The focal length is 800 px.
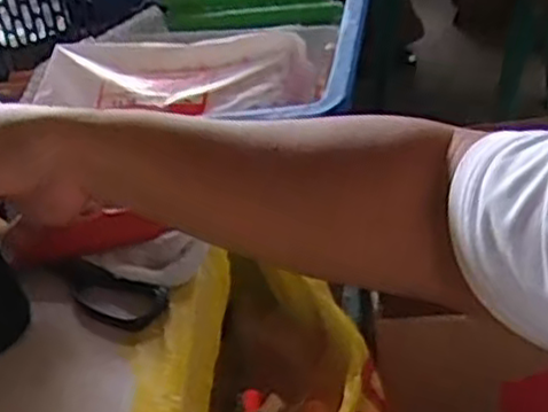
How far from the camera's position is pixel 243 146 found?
422 millimetres

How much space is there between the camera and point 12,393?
0.475m

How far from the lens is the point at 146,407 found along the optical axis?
451 millimetres

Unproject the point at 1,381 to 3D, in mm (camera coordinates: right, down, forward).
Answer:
(-168, 108, 485)

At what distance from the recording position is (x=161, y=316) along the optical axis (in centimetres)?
49.8

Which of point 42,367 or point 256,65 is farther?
point 256,65

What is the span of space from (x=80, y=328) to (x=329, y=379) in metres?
0.233

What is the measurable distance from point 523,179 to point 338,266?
4.90 inches

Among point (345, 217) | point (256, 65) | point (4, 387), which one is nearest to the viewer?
point (345, 217)

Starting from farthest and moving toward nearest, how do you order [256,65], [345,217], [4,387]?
[256,65]
[4,387]
[345,217]

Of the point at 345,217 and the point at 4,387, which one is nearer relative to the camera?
the point at 345,217

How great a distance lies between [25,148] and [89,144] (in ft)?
0.119

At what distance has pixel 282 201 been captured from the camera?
1.378ft

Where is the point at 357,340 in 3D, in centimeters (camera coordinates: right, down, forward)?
(6.0, 9.8, 58.8)

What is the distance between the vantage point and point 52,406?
18.07 inches

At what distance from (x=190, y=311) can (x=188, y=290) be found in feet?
0.051

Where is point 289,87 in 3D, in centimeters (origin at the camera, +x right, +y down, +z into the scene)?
(1.4, -11.0, 75.3)

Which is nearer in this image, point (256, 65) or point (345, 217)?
point (345, 217)

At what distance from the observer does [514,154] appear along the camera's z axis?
0.365 metres

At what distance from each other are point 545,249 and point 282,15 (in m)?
0.658

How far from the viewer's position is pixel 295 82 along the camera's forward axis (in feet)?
2.490

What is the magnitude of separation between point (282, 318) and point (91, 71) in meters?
0.337

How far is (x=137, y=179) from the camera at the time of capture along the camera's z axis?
0.434 metres
